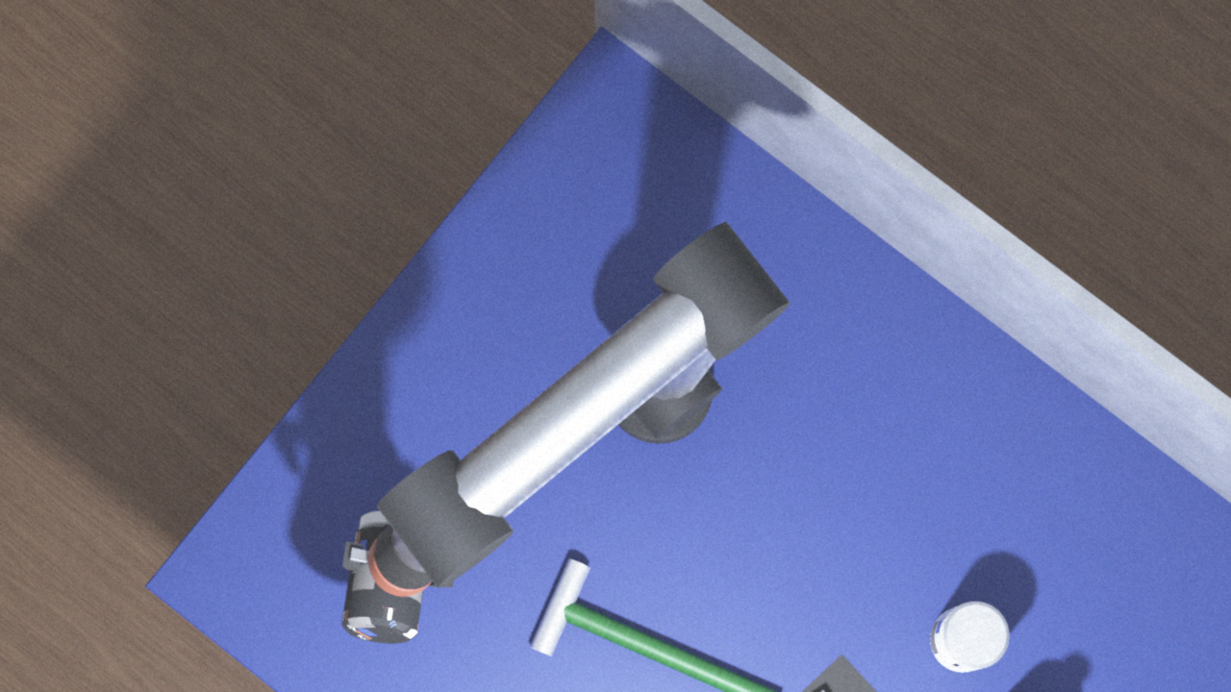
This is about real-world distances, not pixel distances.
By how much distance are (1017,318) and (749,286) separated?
49.9cm

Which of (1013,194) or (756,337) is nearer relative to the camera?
(756,337)

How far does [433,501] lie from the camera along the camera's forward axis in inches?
97.23

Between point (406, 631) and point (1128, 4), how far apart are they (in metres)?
1.67

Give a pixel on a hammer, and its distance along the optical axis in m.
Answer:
(626, 636), 2.836 m

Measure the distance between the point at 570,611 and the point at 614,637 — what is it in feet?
0.19

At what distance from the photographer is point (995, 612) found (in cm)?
276.1

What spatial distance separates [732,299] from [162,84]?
59.51 inches

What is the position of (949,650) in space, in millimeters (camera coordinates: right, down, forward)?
(370, 337, 2755)

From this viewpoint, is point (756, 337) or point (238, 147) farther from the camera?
point (238, 147)

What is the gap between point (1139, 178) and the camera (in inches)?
145.49

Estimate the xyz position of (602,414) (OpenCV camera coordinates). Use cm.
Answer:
(-1.3, 6.8, 247.9)

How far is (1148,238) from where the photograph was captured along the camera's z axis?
368.0 cm

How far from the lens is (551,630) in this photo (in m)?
2.83

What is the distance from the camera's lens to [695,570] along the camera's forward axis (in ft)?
9.43

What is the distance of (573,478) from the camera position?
9.485 feet

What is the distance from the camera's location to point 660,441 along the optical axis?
2876mm
